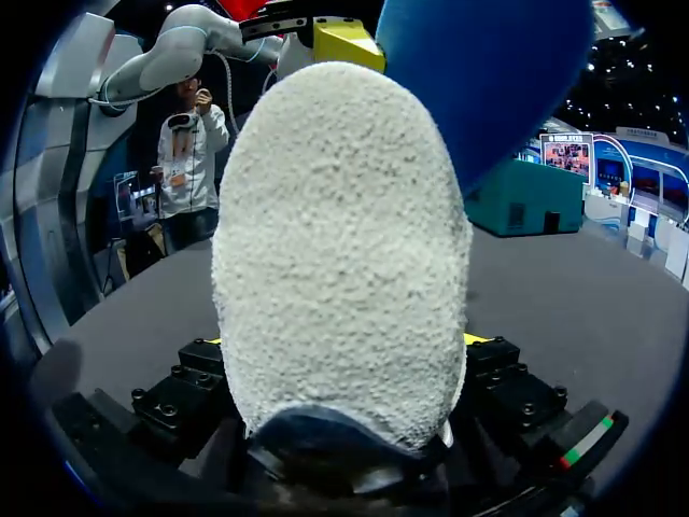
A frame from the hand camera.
### Distance of the point at column 256, row 231 relative to the point at column 162, row 193 (centimetres)? Use a full sentence.
Measured in 3D, the distance from the point at column 162, row 193 to the point at column 256, row 231 is 128.1 centimetres.

### How much more distant from the viewpoint is the point at column 215, row 87 than the point at column 468, row 281 (centimetres)? Use a full sentence.
The extra depth of the point at column 215, row 87 over the point at column 468, row 281 is 239.3 centimetres.

### Estimate how far from the lens the point at column 504, row 221 is. Use centimetres. Use a full sentence.
The distance between the camera and the point at column 504, row 221 comes out to 33.2 centimetres.

### Depth reading at the point at column 256, row 231 (centimetres)? Use a full sentence.
The distance from the camera to the point at column 256, row 231 is 4.6 centimetres.

### Quick one: depth of the point at column 488, row 337 (centimetres)? Use a full sentence.
The camera is separated from the point at column 488, row 337 by 13.1 centimetres.

### Give me the depth of the point at column 162, row 193. Use centimetres. Use a full sentence.
The range from the camera to the point at column 162, row 193 is 86.0 centimetres.

### Does the point at column 518, row 270 fall at a range of less than 10 centimetres from the camera? Reply YES or NO.
NO

